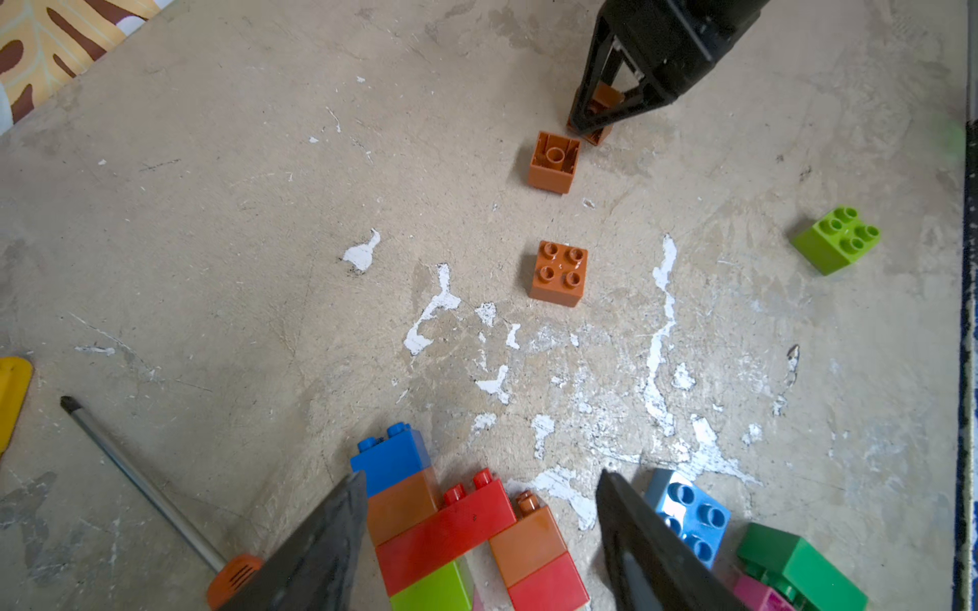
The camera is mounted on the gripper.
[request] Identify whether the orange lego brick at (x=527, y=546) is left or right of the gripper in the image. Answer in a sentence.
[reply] With respect to the fingers, the orange lego brick at (x=527, y=546) is located on the right.
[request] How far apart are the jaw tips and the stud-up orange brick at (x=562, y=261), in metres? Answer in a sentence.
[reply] The Euclidean distance from the gripper fingertips to the stud-up orange brick at (x=562, y=261) is 0.152 m.
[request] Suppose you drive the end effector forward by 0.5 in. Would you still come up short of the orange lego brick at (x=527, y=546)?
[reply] yep
